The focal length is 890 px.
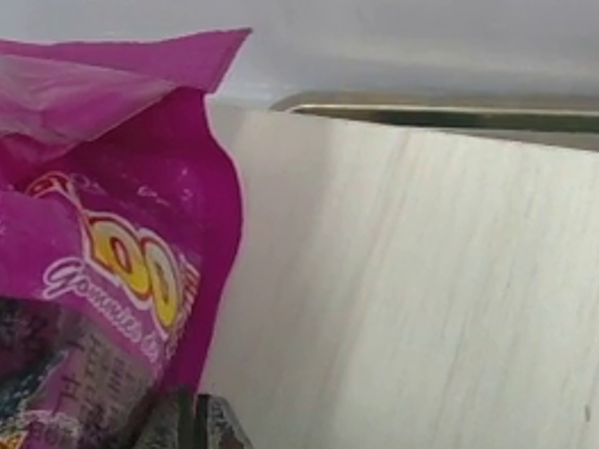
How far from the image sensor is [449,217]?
0.546 feet

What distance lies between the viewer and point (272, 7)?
1.912 ft

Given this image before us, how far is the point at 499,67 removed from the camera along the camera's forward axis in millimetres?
584

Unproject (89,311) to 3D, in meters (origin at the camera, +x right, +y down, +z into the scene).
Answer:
(-0.028, 0.011, 0.115)

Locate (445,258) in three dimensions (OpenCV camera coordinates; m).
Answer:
(0.026, 0.006, 0.162)

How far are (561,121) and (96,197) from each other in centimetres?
49.7

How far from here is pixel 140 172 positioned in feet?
0.47

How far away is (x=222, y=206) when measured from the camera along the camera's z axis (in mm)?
155

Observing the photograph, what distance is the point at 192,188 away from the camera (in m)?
0.15

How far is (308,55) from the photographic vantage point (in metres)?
0.62

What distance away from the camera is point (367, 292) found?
0.16 m

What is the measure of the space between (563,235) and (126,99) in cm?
7.9

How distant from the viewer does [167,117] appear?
0.15 meters

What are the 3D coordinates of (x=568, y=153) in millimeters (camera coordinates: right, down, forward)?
(48, -13, 169)

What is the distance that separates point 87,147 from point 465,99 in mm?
494

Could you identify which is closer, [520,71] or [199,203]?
[199,203]

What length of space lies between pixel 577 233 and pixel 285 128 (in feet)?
0.20

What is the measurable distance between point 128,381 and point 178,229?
0.103 feet

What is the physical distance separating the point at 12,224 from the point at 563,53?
0.50 meters
